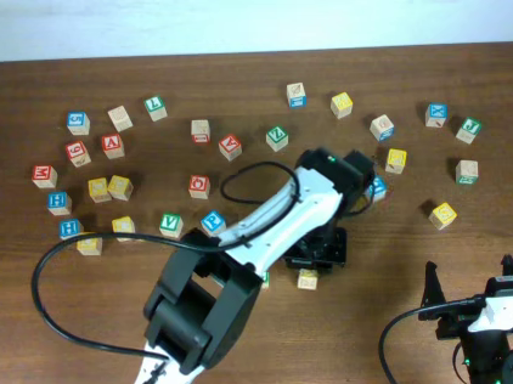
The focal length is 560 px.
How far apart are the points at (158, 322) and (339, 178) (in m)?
0.266
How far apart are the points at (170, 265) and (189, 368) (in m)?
0.108
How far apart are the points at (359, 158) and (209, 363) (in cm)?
36.3
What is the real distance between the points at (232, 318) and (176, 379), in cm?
11.0
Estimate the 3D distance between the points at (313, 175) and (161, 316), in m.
0.237
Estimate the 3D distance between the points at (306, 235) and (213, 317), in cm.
26.9
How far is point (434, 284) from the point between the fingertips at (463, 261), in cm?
7.3
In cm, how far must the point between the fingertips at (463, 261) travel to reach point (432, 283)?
7.3
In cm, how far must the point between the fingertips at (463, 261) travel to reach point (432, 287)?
7.9
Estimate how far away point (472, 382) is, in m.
0.694
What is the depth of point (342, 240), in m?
0.836
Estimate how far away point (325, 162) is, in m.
0.674
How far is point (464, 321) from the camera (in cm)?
69.9
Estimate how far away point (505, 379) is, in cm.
60.0
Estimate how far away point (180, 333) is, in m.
0.556
